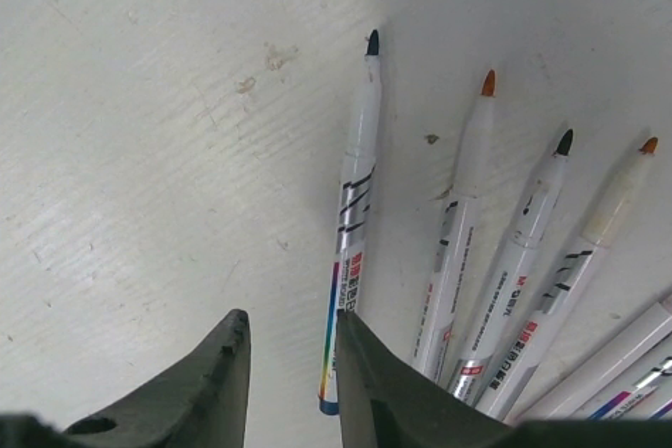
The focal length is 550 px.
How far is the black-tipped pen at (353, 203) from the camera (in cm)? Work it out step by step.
Actual span ≈ 13.5 cm
Opposite edges: (326, 414), (376, 28)
Span in the image = √((376 − 326)² + (414 − 28)²) = 389 px
Depth = focal length × actual span ÷ span in the image = 550 × 13.5 ÷ 389 = 19.1 cm
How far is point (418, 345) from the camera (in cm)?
19.3
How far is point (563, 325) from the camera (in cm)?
18.6
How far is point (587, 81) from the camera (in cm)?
15.5
